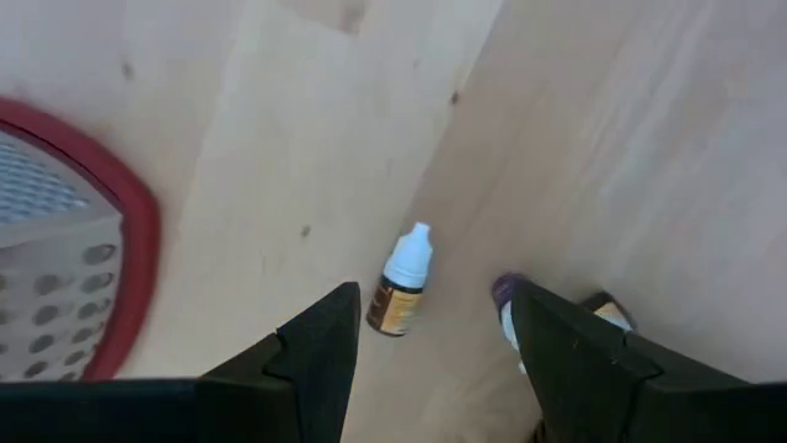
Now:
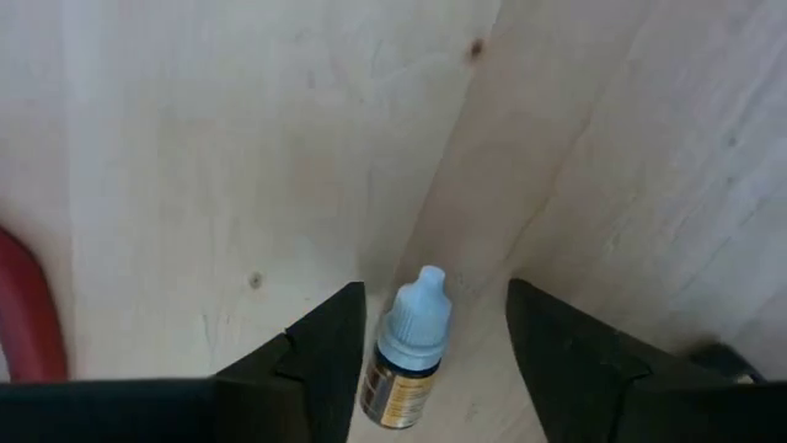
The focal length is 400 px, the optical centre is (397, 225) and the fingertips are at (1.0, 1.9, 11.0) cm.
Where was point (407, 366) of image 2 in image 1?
[403, 283]
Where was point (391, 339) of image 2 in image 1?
[393, 267]
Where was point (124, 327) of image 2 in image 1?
[207, 260]
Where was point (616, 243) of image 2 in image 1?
[535, 216]
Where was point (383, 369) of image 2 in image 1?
[386, 287]
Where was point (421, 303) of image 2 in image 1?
[413, 247]
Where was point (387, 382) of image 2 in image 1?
[388, 295]
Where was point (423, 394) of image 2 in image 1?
[413, 307]
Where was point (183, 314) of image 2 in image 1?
[251, 252]
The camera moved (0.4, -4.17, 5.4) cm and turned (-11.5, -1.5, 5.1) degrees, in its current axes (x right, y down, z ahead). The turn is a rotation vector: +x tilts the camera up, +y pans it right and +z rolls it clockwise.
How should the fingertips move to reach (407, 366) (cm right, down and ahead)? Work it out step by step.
Match in image 1: (403, 283)
Lens distortion: small
Corrected for the turn = (403, 283) rotated by (11.5, 1.5, -5.1) degrees = (415, 201)
Shift in y = 201 − 366 = -165 px
Pixels from centre = 201 − 225 = -24 px
Depth = (focal length × move down − pixels from centre × move ahead) ÷ shift = (400 × (-4.17) − (-24) × 5.4) ÷ (-165) = (-1668 − (-129.6)) ÷ (-165) = -1538.4 ÷ (-165) = 9.3 cm
Right of the camera = (x − centre x) × depth ÷ focal length = (407 − 397) × 9.3 ÷ 400 = 0.2 cm
Down from the camera = (y − centre y) × depth ÷ focal length = (366 − 225) × 9.3 ÷ 400 = 3.3 cm
From the fingertips = (right, down, depth) − fingertips = (0.2, 3.3, 9.3) − (1.0, 1.9, 11.0) = (-0.8, 1.4, -1.7) cm
Between the fingers? yes
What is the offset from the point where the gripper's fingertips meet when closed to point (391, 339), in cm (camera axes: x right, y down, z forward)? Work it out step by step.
Match in image 1: (393, 267)
Lens distortion: small
Corrected for the turn = (393, 267) rotated by (11.5, 1.5, -5.1) degrees = (404, 186)
Shift in y = 186 − 339 = -153 px
Pixels from centre = 186 − 225 = -39 px
Depth = (focal length × move down − pixels from centre × move ahead) ÷ shift = (400 × (-4.17) − (-39) × 5.4) ÷ (-153) = (-1668 − (-210.6)) ÷ (-153) = -1457.4 ÷ (-153) = 9.5 cm
Right of the camera = (x − centre x) × depth ÷ focal length = (391 − 397) × 9.5 ÷ 400 = -0.1 cm
Down from the camera = (y − centre y) × depth ÷ focal length = (339 − 225) × 9.5 ÷ 400 = 2.7 cm
From the fingertips = (right, down, depth) − fingertips = (-0.1, 2.7, 9.5) − (1.0, 1.9, 11.0) = (-1.1, 0.8, -1.5) cm
Between the fingers? yes
